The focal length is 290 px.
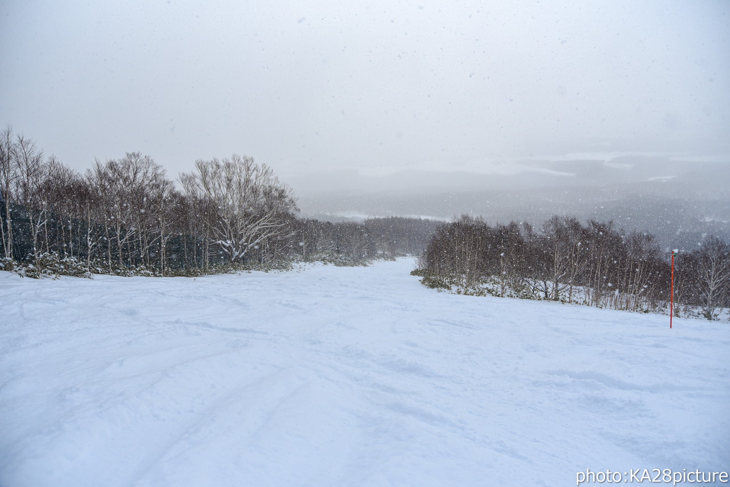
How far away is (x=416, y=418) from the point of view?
3.19m

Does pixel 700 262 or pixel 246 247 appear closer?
pixel 246 247

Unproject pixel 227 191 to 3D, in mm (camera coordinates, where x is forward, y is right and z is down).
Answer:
(22531, -10613, -3977)

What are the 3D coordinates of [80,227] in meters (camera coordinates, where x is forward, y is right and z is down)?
(23.17, -22.58, -1.29)

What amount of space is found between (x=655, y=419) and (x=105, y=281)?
46.0ft

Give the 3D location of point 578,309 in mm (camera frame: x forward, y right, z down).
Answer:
(8672, 6318, 1954)

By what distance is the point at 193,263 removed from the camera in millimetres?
29875

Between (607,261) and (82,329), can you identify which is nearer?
(82,329)

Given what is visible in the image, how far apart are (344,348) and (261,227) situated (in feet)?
67.1

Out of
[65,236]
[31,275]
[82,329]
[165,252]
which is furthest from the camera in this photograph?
[165,252]

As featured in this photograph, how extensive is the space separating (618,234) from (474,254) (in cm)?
2199

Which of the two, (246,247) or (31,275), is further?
(246,247)

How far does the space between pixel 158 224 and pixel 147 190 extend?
310 cm

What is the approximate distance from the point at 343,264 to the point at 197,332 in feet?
112

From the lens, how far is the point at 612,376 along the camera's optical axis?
12.8 ft

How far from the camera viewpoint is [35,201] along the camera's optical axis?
1905cm

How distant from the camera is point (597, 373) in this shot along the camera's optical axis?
4.01 metres

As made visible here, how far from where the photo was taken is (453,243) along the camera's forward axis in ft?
81.9

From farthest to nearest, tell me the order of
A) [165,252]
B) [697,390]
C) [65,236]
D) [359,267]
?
[359,267] → [165,252] → [65,236] → [697,390]

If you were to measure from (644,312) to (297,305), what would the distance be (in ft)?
64.6

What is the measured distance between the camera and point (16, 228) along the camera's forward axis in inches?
778

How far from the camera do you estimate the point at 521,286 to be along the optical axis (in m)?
23.8

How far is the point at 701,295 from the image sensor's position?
3106 cm
